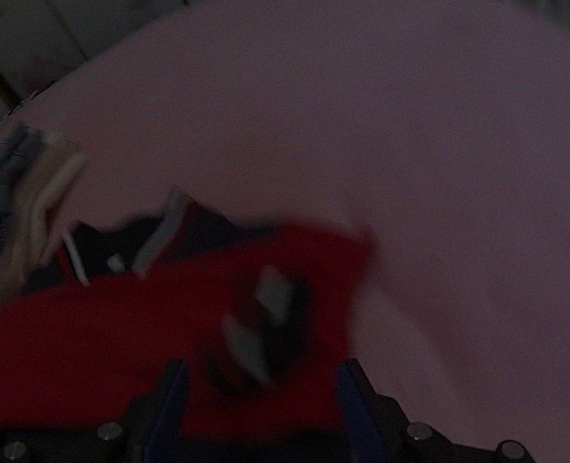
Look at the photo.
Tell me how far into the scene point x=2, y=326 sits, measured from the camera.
~228 millimeters
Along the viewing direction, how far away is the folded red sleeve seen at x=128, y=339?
~190 millimeters
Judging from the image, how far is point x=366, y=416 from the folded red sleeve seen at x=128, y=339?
~165 millimeters
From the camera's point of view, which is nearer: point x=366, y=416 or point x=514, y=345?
Point x=366, y=416
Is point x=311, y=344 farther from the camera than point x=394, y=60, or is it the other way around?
Point x=394, y=60
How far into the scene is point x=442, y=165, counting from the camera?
~228 millimeters
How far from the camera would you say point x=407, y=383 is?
~150 millimeters
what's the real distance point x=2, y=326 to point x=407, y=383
~341 millimeters
